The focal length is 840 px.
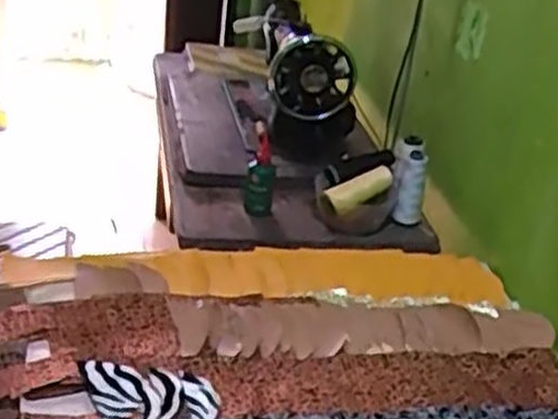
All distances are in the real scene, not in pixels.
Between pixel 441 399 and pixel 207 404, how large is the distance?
0.252m

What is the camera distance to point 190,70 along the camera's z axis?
1.939m

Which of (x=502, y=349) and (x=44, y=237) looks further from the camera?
(x=44, y=237)

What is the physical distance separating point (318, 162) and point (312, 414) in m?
0.712

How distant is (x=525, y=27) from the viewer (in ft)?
3.729

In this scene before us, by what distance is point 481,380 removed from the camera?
94.2 centimetres

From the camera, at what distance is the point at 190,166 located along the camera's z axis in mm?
1394

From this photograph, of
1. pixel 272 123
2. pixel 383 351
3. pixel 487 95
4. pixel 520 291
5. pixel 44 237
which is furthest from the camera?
pixel 44 237

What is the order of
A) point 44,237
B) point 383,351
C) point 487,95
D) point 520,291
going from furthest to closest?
point 44,237
point 487,95
point 520,291
point 383,351

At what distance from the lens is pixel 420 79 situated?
155.7 centimetres

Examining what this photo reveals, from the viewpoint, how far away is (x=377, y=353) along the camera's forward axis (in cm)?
96.0

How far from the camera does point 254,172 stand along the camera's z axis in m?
1.282

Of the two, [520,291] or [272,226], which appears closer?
[520,291]

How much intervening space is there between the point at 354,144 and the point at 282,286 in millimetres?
438

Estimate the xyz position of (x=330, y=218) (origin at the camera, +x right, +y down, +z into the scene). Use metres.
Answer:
(0.078, 0.014, 1.266)

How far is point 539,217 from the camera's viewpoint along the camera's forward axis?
110.1cm

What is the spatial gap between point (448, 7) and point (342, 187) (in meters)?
0.384

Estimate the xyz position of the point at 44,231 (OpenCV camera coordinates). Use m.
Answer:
(-0.547, 0.052, 1.977)

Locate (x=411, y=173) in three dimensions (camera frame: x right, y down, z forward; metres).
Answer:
(0.208, -0.056, 1.303)

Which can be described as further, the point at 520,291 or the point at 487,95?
the point at 487,95

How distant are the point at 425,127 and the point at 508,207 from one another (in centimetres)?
41.4

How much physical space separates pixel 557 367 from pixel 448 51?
681 mm

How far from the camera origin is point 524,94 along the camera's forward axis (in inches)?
46.02
